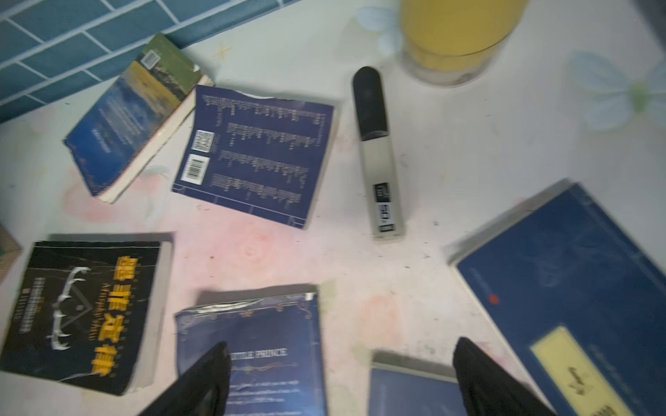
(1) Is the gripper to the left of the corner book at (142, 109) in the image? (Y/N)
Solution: N
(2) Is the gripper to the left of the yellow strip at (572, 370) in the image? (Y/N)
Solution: Y
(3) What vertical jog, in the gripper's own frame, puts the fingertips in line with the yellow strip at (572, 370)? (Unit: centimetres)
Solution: It's 9.2 centimetres down.
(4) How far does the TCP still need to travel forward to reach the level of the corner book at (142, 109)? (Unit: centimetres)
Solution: Looks like 28.6 centimetres.
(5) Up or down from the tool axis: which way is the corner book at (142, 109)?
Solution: Shift up.
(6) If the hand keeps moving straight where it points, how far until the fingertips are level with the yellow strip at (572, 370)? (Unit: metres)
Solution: 0.048 metres.
